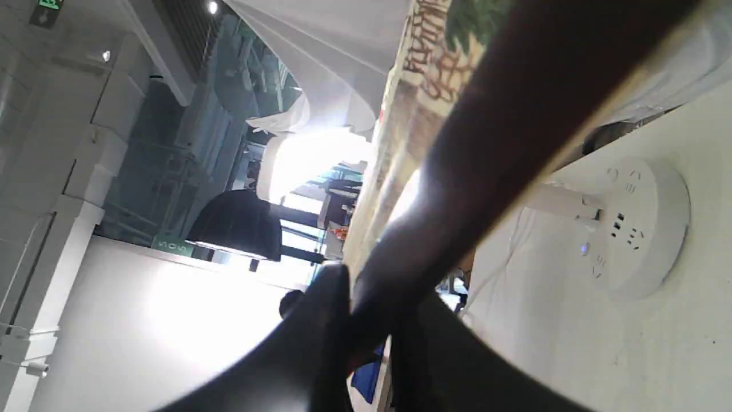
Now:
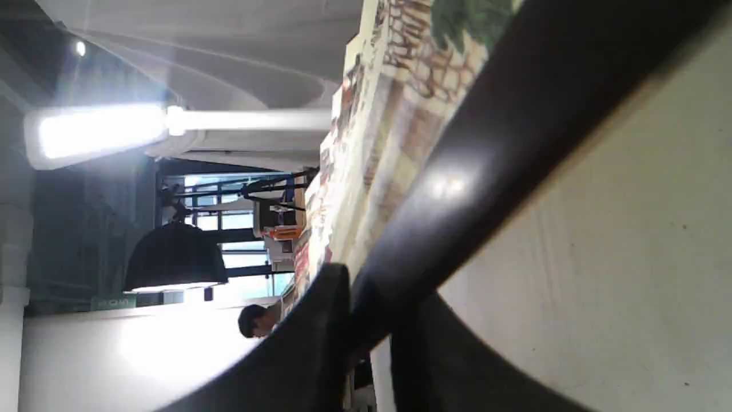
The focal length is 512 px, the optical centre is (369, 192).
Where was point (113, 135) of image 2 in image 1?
[308, 164]
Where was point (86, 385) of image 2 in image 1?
[125, 314]
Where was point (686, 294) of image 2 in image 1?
out of view
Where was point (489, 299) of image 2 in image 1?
out of view
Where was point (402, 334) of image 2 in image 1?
on the gripper
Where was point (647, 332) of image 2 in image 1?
out of view
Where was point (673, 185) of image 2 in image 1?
out of view
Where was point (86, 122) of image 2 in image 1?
[297, 153]
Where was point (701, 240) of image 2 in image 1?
out of view
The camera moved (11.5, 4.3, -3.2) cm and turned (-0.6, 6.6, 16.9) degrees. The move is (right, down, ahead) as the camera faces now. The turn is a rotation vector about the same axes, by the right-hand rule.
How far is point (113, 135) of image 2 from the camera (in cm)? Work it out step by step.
In image 1: (308, 164)
Lens distortion: small
Corrected for the turn = (308, 164) rotated by (0.6, -6.6, -16.9) degrees = (241, 186)
Parallax in x = 241 − 113 = 128 px
Pixels from centre = 241 − 369 = -128 px
Depth = (focal length × move right − pixels from centre × move ahead) ÷ parallax = (512 × 11.5 − (-128) × (-3.2)) ÷ 128 = (5888 − 409.6) ÷ 128 = 5478.4 ÷ 128 = 42.8 cm
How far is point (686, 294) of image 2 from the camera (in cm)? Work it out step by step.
In image 1: out of view, so can't triangulate
Depth ≈ 26.4 cm
